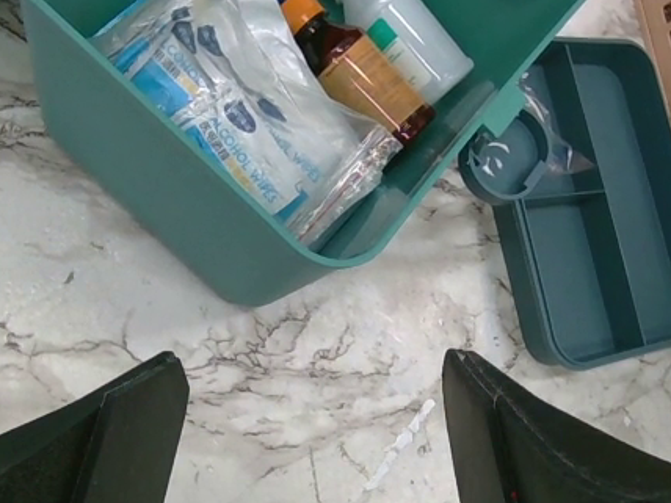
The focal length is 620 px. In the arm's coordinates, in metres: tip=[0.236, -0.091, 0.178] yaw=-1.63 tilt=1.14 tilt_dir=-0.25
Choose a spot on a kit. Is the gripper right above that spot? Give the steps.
Kit: pixel (151, 217)
Spot straight below the gripper: (199, 397)
Offset right in the image ≈ -0.030 m
Offset up in the image ≈ 0.079 m
Image right, in the arm's axes = (cos(yaw), sin(yaw)) = (cos(-1.63), sin(-1.63)) = (-0.059, -0.998)
Image up, in the arm's axes = (-sin(yaw), cos(yaw)) = (0.998, -0.059)
Move = offset right × image right + offset up × image up = -0.030 × (-0.059, -0.998) + 0.079 × (0.998, -0.059) = (0.081, 0.025) m
Goal = tip + move = (0.236, -0.091) + (0.081, 0.025) = (0.317, -0.066) m
Length of the move = √(0.081² + 0.025²) = 0.085 m
Lined up (within 0.02 m)? 0.085 ≥ 0.02, so no
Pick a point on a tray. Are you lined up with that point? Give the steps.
Tray: pixel (620, 232)
Spot straight below the gripper: (199, 397)
Offset right in the image ≈ 0.288 m
Offset up in the image ≈ 0.117 m
Image right, in the arm's axes = (cos(yaw), sin(yaw)) = (cos(-1.63), sin(-1.63)) = (-0.059, -0.998)
Image up, in the arm's axes = (-sin(yaw), cos(yaw)) = (0.998, -0.059)
Move = offset right × image right + offset up × image up = 0.288 × (-0.059, -0.998) + 0.117 × (0.998, -0.059) = (0.100, -0.294) m
Goal = tip + move = (0.236, -0.091) + (0.100, -0.294) = (0.336, -0.385) m
Length of the move = √(0.100² + (-0.294)²) = 0.311 m
Lined up (within 0.02 m)? 0.311 ≥ 0.02, so no
